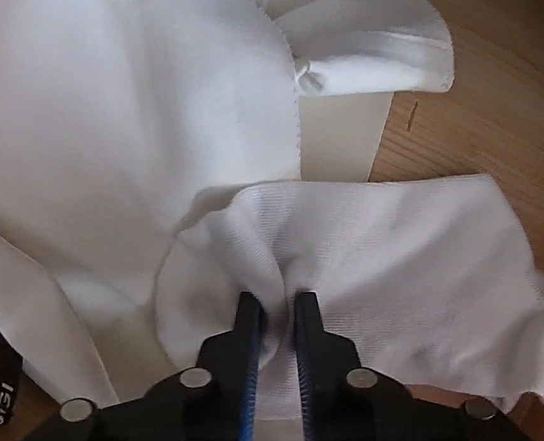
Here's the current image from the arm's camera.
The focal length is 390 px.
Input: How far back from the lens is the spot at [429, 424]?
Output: Approximately 67mm.
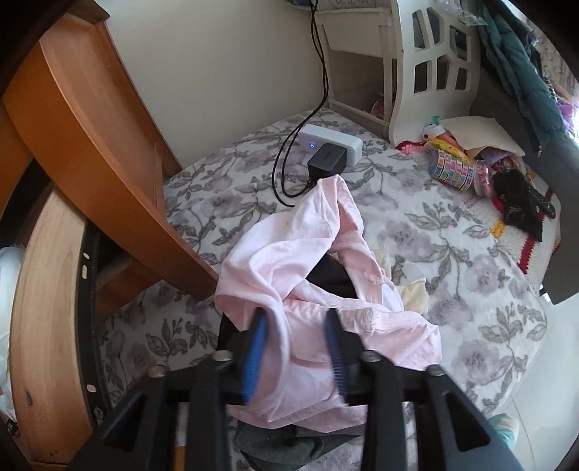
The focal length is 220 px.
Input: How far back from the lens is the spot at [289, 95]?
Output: Approximately 464mm.
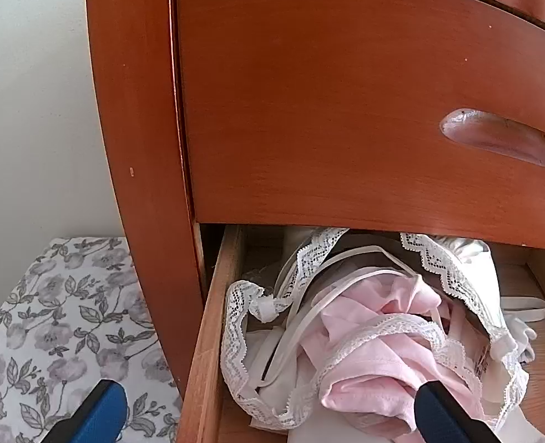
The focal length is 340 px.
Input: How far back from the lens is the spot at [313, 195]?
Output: Approximately 191mm.
